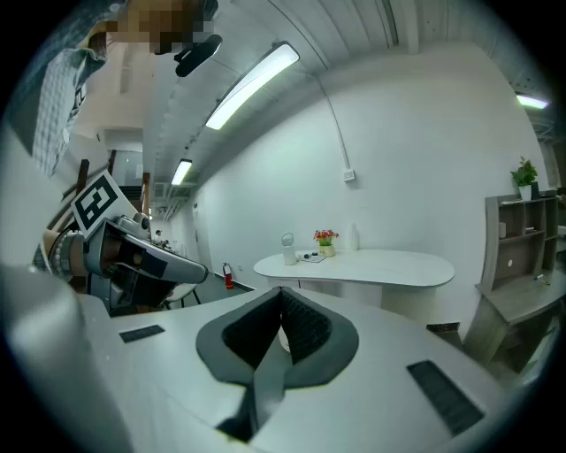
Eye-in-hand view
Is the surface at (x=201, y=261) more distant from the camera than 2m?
Yes
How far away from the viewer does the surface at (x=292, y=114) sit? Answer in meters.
1.213m
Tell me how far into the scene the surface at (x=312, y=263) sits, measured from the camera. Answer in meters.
0.834m
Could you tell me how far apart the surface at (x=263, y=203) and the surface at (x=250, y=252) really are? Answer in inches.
28.3in
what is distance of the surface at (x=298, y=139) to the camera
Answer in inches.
47.5in
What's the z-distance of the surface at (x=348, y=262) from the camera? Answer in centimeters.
74.0cm
